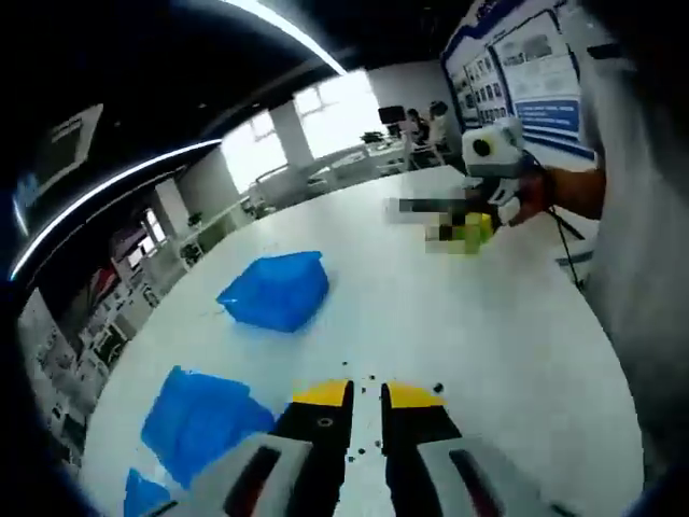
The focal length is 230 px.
The spot at pixel (446, 329) or the spot at pixel (332, 140): which one is farther away from the camera?
Answer: the spot at pixel (332, 140)
Say the depth of the spot at pixel (250, 162). In cm, please.
Answer: 423.6 cm
The spot at pixel (196, 182) and the spot at pixel (271, 364): which one is nearer to the camera?
Answer: the spot at pixel (271, 364)
